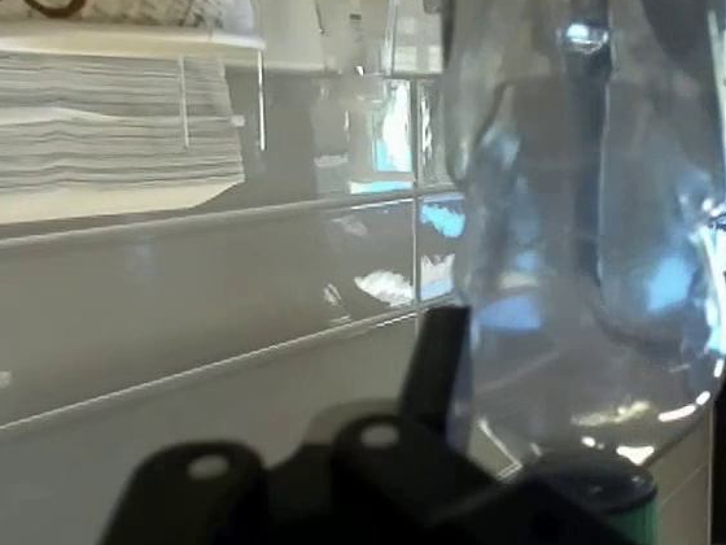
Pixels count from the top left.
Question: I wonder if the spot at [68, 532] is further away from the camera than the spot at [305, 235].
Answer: no

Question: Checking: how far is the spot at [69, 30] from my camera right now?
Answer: 27 cm

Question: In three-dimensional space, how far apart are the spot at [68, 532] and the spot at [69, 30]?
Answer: 42 cm

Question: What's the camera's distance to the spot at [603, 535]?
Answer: 9 cm

